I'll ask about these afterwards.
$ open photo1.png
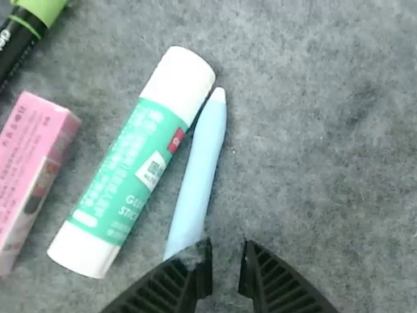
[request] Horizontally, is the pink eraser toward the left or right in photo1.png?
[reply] left
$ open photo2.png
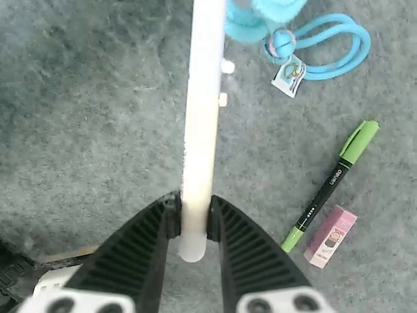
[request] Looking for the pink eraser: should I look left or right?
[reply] right
